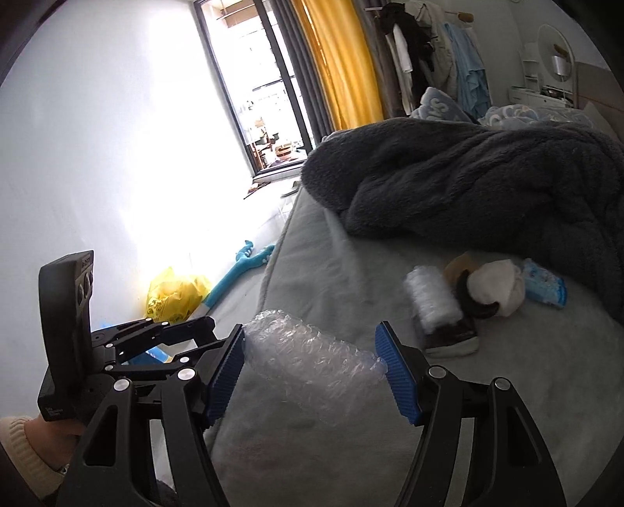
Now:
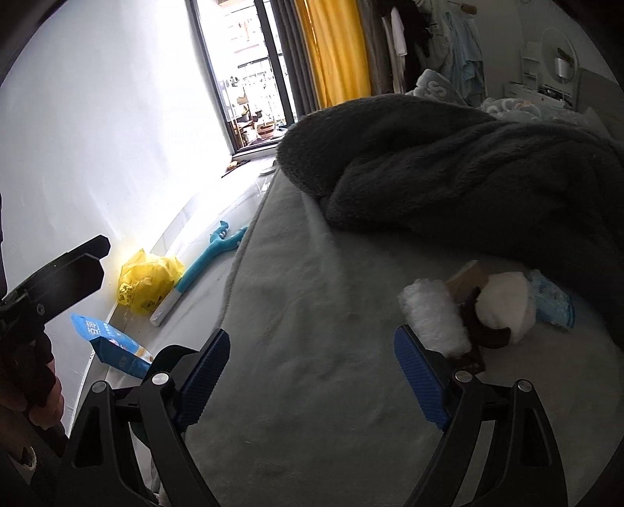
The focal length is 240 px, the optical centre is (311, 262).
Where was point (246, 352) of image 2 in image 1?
hidden
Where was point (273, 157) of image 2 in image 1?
[293, 178]
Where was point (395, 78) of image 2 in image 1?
[404, 95]
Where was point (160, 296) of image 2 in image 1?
[189, 311]
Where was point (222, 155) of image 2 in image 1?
[243, 177]
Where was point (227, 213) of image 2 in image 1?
[251, 233]
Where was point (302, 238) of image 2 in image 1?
[326, 245]
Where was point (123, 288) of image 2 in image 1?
[152, 302]
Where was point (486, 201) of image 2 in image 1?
[474, 202]
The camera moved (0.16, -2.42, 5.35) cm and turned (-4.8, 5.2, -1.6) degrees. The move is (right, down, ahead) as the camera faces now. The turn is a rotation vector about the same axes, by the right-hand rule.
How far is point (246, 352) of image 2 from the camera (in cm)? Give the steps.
Same point in image 1: hidden, so can't triangulate
Depth ≈ 19.0 cm
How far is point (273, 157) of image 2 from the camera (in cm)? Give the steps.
Same point in image 1: (293, 178)
Lens distortion: too large to triangulate
Depth ≈ 196.5 cm
